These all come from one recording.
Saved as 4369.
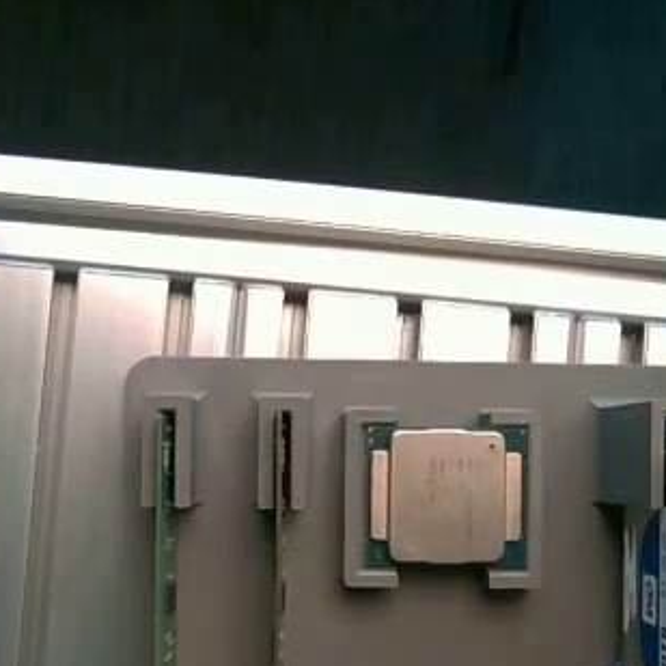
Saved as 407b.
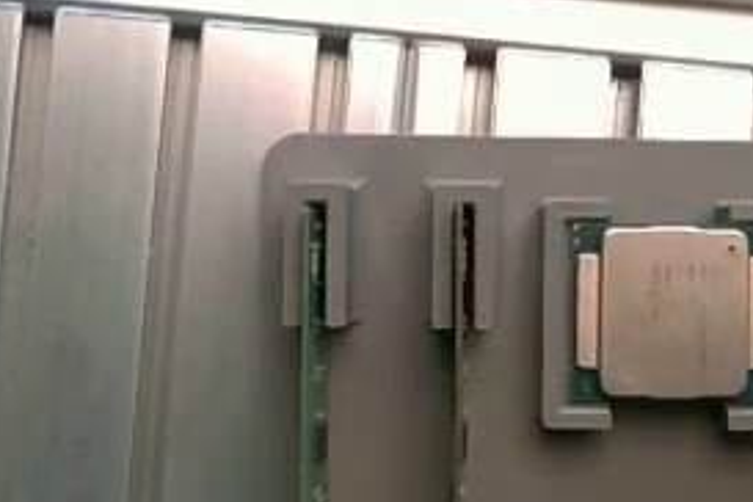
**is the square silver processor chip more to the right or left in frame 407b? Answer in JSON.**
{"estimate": "right"}

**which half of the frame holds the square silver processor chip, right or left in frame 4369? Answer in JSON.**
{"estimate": "right"}

